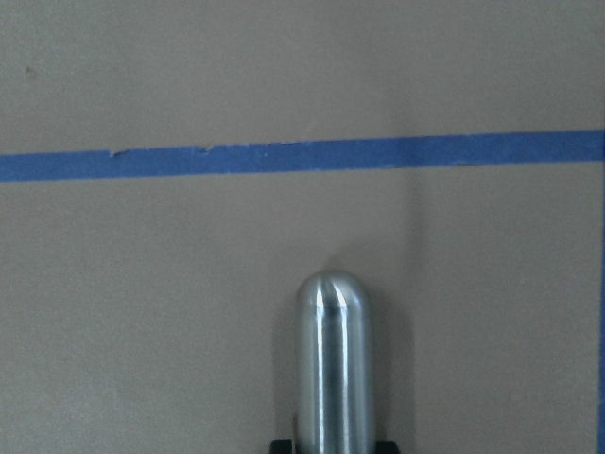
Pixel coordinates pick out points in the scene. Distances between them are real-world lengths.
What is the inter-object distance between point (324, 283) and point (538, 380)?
7.9cm

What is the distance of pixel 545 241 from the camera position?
5.61 inches

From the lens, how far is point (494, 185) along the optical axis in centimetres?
14.3

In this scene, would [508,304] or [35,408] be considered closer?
[508,304]

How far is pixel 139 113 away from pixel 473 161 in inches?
4.46

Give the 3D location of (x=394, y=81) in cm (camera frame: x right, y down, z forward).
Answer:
(3.0, -4.8, 14.3)

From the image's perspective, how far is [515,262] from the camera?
0.144 m

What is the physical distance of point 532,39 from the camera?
0.450ft

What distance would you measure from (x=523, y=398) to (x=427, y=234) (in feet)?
0.212

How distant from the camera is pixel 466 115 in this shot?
0.141 meters

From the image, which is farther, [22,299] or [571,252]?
[22,299]

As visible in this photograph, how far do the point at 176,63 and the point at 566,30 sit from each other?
12.6cm

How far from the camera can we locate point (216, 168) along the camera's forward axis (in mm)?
151

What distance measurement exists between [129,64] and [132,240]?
61 mm

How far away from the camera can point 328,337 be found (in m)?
0.139

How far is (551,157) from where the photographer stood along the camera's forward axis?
5.51 inches

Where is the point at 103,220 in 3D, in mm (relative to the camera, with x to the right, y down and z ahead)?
(-71, -3, 157)

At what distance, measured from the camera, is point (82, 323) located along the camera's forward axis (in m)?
0.161

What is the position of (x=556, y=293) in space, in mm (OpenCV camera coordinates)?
(83, 21, 144)

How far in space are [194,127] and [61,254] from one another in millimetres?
68
